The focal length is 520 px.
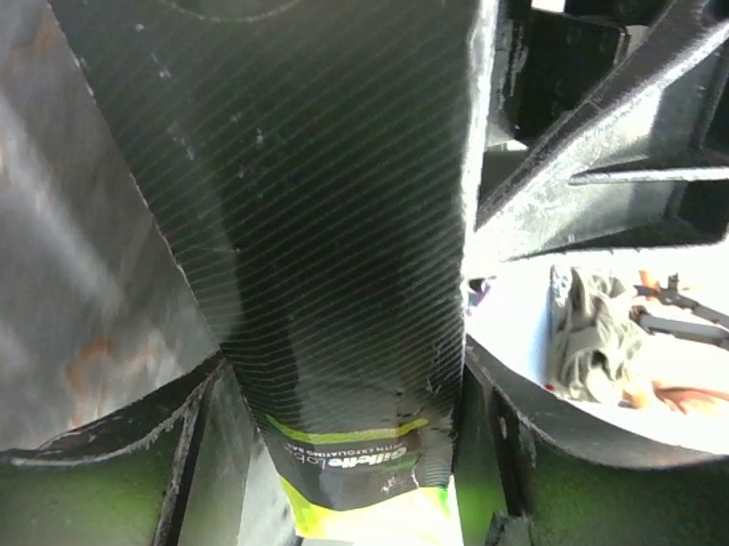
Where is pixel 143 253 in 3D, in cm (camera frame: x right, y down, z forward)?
(-6.1, -0.5, 14.2)

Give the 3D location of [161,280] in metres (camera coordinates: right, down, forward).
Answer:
(-0.058, 0.002, 0.148)

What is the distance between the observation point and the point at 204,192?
0.082 meters

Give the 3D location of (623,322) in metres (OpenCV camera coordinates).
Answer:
(0.391, 0.076, 0.791)

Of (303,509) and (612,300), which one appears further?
(612,300)

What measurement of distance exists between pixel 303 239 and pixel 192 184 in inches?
0.76

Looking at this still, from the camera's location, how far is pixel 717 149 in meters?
0.138

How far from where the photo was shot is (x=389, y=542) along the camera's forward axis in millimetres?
153

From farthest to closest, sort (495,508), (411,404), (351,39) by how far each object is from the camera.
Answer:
(411,404) > (495,508) > (351,39)

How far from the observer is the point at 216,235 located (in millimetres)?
87

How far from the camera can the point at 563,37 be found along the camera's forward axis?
0.179m

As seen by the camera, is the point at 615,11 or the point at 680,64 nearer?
the point at 680,64

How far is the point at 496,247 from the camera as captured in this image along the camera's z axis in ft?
0.426

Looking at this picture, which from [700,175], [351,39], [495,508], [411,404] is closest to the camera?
[351,39]

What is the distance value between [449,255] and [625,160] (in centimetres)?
7.5

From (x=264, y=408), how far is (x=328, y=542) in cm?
14.9

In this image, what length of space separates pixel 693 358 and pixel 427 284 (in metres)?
1.313

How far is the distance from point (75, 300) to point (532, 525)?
112 mm

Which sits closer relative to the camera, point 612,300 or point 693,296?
point 612,300

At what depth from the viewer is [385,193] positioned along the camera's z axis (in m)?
0.079

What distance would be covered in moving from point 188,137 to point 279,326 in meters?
0.039

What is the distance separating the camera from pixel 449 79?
0.069 metres

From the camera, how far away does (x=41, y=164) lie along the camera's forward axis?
0.116 metres
